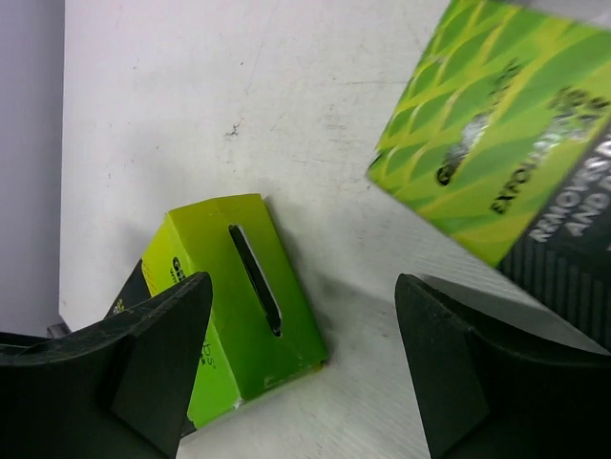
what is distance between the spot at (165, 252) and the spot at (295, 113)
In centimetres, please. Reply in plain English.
Straight-line distance, the spot at (165, 252) to the spot at (295, 113): 9.9 centimetres.
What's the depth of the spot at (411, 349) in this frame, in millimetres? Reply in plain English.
Along the camera's viewing axis, the spot at (411, 349) is 122 millimetres out.
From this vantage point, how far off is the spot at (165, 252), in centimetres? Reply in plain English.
In camera coordinates, the spot at (165, 252) has a depth of 19.0 centimetres.
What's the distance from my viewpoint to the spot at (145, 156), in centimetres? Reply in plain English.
From the lens, the spot at (145, 156) is about 32.8 centimetres away.
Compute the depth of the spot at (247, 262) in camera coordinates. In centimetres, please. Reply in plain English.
Looking through the camera, the spot at (247, 262) is about 18.2 centimetres away.
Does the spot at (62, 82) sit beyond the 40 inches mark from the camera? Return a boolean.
false
